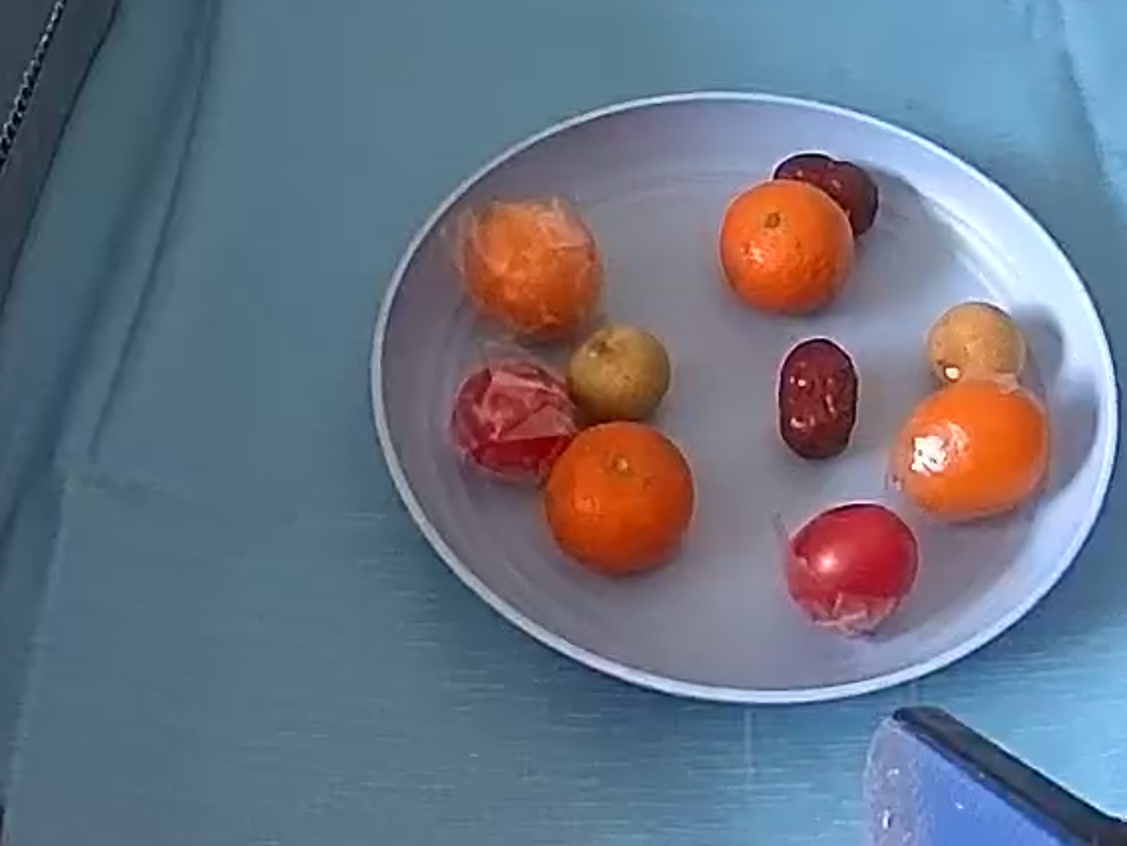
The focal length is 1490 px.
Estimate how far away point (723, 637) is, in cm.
35.2
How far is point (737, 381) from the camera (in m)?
0.398
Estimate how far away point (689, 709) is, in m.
0.346
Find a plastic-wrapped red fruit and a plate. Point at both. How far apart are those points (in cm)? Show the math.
Plastic-wrapped red fruit: at (853, 562), depth ~ 33.6 cm
Plate: at (654, 176), depth ~ 43.6 cm
Gap across the image ~ 10.7 cm
Depth gap = 43.6 - 33.6 = 10.0 cm
Total distance = sqrt(gap across the image**2 + depth gap**2) = sqrt(10.7**2 + 10.0**2) = 14.6 cm
